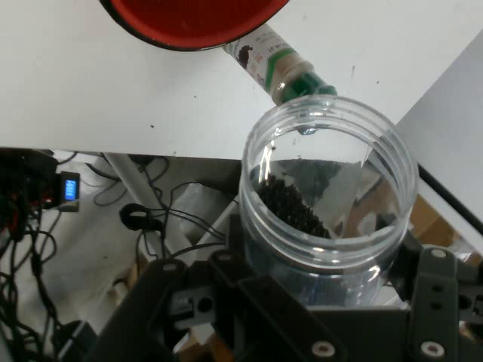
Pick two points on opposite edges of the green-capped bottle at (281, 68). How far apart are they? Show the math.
Physical span ≈ 3.4 cm
Opposite edges: (262, 87), (297, 53)
Apparent span = sqrt((297 - 262)^2 + (87 - 53)^2) = 49 px
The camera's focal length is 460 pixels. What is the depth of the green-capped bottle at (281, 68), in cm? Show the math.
Depth = focal length * physical span / apparent span = 460 * 3.4 / 49 = 31.9 cm
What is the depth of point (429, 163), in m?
1.084
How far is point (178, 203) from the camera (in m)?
1.576
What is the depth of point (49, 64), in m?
0.285
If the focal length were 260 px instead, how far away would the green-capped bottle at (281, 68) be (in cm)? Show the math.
Depth = focal length * physical span / apparent span = 260 * 3.4 / 49 = 18.0 cm
